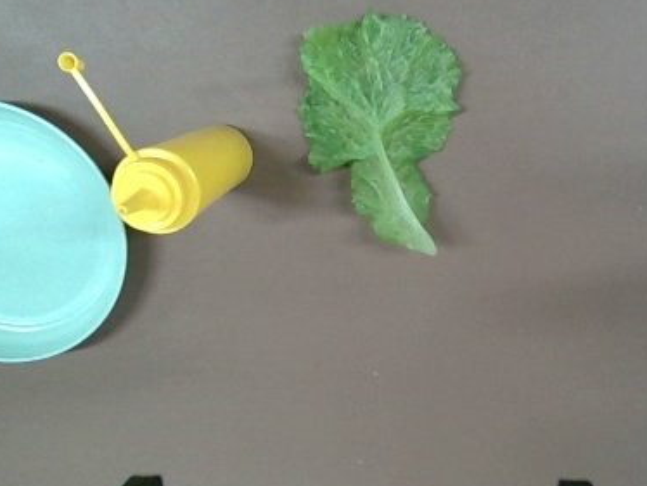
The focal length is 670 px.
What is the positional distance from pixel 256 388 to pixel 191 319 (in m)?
0.077

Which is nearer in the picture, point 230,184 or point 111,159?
point 230,184

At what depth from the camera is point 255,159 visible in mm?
508

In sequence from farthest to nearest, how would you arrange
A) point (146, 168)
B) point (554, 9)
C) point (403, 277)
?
1. point (403, 277)
2. point (554, 9)
3. point (146, 168)

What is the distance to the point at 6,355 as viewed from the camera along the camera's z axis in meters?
0.546

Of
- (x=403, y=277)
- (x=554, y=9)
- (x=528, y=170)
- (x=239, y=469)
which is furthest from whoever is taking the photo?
(x=239, y=469)

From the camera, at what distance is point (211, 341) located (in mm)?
549

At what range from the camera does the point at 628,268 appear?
0.490 metres

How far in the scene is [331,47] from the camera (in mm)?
464

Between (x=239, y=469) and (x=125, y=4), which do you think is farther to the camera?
(x=239, y=469)

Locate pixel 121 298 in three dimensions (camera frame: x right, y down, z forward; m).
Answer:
(-0.157, 0.044, 0.549)

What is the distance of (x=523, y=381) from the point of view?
0.525m

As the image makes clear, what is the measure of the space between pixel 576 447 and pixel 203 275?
335 millimetres

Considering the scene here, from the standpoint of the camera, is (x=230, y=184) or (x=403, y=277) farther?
(x=403, y=277)

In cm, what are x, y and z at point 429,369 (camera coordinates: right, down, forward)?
(8.6, 10.2, 53.2)

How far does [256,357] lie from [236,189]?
0.137 m

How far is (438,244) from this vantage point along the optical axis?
50.6 centimetres

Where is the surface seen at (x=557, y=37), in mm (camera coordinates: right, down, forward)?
(165, -145, 456)

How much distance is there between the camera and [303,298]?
53.1 cm

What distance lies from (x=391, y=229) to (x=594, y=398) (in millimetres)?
226

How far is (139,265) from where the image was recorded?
0.540m

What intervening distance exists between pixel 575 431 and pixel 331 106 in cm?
32.8

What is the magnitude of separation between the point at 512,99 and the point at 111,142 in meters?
0.296
